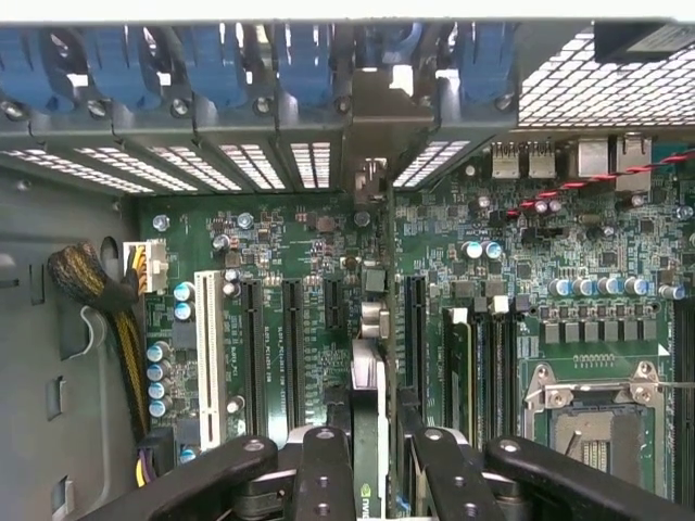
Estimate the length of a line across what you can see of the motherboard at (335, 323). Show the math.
Actual size ≈ 27.5 cm
Edge pixels: (146, 321), (675, 329)
Size in pixels = √((675 - 146)² + (329 - 321)²) = 529 px
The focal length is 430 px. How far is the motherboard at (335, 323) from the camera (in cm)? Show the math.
Depth = focal length × actual size / size in pixels = 430 × 27.5 / 529 = 22.4 cm
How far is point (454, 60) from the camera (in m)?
0.101
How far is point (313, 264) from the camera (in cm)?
21.5
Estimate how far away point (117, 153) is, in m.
0.124
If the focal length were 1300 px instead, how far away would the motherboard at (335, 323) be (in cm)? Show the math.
Depth = focal length × actual size / size in pixels = 1300 × 27.5 / 529 = 67.6 cm
